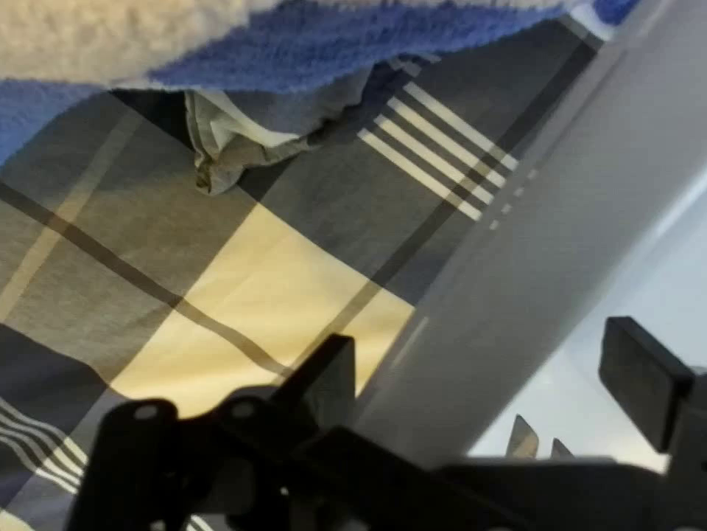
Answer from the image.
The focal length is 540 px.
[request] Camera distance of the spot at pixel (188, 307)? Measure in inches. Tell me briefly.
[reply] Depth: 12.9 inches.
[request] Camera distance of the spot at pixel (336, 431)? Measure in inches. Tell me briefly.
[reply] Depth: 3.8 inches.
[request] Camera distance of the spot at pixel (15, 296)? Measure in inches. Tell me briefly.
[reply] Depth: 13.2 inches.
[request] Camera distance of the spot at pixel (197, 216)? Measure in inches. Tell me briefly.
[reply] Depth: 12.1 inches.
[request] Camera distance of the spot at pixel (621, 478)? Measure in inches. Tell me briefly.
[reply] Depth: 3.5 inches.
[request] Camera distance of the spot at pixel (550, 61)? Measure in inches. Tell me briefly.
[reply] Depth: 10.3 inches.
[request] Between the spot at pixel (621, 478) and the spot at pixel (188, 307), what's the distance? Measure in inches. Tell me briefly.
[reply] Roughly 11.0 inches.
